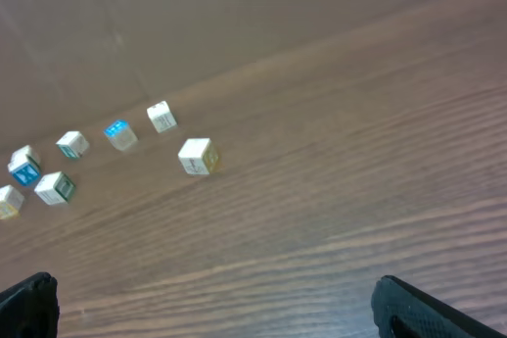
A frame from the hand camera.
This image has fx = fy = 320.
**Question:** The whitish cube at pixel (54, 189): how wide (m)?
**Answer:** I'd say 0.046 m.

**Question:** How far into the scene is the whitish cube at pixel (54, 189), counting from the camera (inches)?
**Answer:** Roughly 15.7 in.

